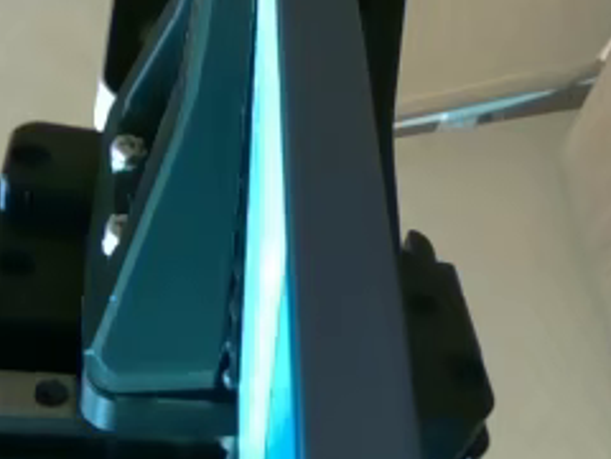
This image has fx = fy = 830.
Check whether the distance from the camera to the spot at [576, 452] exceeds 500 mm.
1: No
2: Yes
2: Yes
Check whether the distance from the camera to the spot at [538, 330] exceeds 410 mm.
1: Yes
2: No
1: Yes
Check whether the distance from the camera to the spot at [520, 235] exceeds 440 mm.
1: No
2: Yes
2: Yes
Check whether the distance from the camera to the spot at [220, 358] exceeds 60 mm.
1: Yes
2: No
1: Yes
